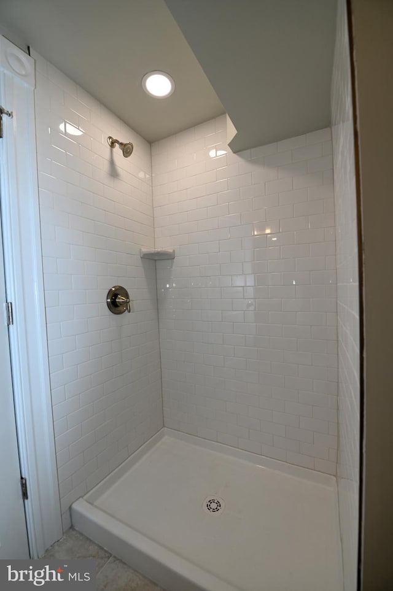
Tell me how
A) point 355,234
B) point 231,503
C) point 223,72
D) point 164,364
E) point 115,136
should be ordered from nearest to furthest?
1. point 355,234
2. point 223,72
3. point 231,503
4. point 115,136
5. point 164,364

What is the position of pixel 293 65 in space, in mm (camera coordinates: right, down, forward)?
(426, -1004, 1005)

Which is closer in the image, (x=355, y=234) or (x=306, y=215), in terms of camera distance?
(x=355, y=234)

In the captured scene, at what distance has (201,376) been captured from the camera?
183 cm

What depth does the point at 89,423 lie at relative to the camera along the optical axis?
140 cm

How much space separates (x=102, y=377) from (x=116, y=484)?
721 mm

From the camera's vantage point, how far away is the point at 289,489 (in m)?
1.44

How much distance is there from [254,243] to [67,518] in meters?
1.97

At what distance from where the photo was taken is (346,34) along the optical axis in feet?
1.91

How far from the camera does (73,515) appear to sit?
1.28 meters

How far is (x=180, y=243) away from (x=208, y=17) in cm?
119

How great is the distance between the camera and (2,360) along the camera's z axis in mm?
1062

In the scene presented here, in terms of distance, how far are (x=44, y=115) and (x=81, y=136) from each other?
22cm

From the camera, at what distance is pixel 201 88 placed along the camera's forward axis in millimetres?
1419

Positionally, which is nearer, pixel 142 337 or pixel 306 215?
pixel 306 215

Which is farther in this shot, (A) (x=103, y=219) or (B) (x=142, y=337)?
(B) (x=142, y=337)

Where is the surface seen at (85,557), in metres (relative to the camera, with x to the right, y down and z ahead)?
(-0.55, 1.30, 1.14)

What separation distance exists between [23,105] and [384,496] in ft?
6.35

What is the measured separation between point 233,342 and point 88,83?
6.18 feet

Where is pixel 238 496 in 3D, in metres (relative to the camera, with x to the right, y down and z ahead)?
(0.26, 1.23, 1.41)

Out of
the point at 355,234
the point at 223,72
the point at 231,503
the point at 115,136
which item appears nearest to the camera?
the point at 355,234

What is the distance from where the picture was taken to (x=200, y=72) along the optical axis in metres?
1.31

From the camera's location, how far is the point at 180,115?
5.41ft
